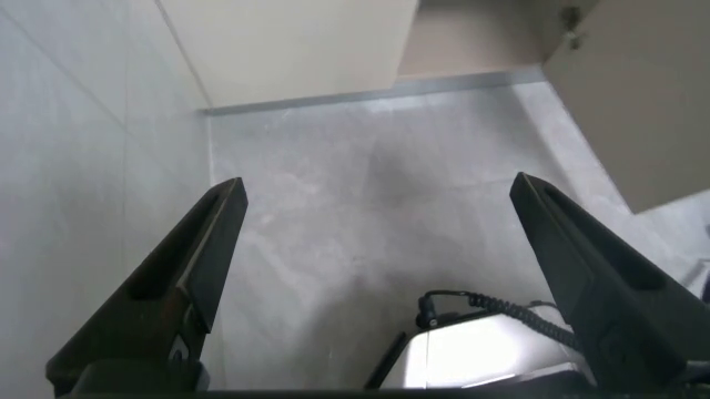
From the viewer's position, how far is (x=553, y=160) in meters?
0.87

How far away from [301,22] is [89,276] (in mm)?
450

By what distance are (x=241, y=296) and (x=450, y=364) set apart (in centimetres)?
41.6

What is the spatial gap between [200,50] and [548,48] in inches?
28.19

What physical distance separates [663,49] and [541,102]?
34.7cm

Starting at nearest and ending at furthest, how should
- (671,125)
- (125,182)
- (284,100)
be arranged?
1. (125,182)
2. (671,125)
3. (284,100)

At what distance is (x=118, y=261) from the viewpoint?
1.187ft

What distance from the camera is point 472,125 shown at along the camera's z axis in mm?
877

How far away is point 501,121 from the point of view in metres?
0.89

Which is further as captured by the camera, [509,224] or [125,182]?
[509,224]

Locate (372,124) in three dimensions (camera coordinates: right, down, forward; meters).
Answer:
(0.044, -0.184, 0.847)

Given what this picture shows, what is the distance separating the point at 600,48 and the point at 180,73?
0.75 meters

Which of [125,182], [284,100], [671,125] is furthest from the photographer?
[284,100]

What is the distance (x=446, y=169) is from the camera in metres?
0.84

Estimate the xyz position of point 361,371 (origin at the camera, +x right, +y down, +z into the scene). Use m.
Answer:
(0.015, 0.325, 0.696)

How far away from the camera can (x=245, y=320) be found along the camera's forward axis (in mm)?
700

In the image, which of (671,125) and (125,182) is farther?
(671,125)

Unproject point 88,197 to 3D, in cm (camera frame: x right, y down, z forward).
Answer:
(-23.6, -0.5, 32.1)

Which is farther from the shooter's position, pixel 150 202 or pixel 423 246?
pixel 423 246

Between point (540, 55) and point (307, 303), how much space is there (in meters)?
0.75

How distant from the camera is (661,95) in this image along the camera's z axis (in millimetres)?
591

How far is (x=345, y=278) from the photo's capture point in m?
0.74

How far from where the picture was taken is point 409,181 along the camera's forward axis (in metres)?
0.82
